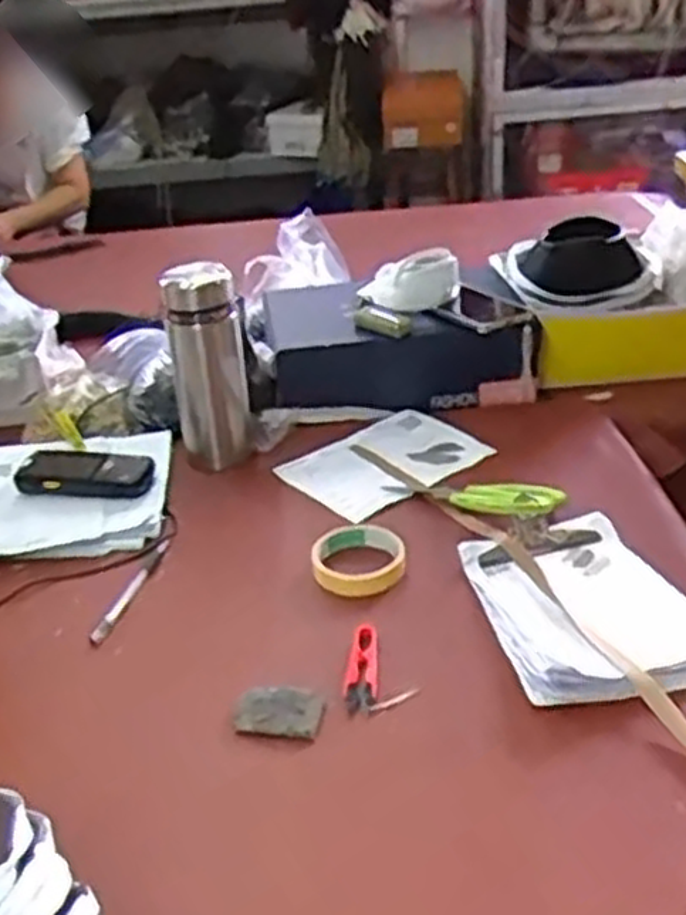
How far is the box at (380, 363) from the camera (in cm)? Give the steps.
Opposite edges: (269, 343), (538, 351)
True size ≈ 34.1 cm
Size in pixels = √((538 − 269)² + (351 − 343)²) = 269 px
Focal length ≈ 990 px
Distance = focal length × true size / size in pixels = 990 × 34.1 / 269 = 125.5 cm
